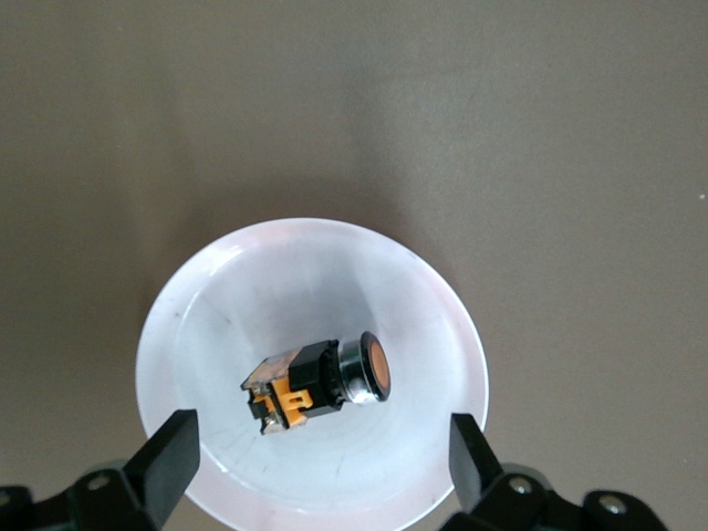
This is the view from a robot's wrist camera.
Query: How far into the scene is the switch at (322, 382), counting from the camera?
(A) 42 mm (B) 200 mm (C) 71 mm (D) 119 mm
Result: (B) 200 mm
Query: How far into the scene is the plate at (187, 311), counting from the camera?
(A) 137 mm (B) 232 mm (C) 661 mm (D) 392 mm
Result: (B) 232 mm
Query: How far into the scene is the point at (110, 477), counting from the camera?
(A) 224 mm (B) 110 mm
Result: (B) 110 mm
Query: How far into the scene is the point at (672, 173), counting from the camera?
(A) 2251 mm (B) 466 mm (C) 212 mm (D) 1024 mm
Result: (C) 212 mm
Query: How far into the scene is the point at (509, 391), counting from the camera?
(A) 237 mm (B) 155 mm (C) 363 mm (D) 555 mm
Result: (A) 237 mm
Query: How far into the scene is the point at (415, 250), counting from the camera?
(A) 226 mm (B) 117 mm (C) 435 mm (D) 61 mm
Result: (A) 226 mm
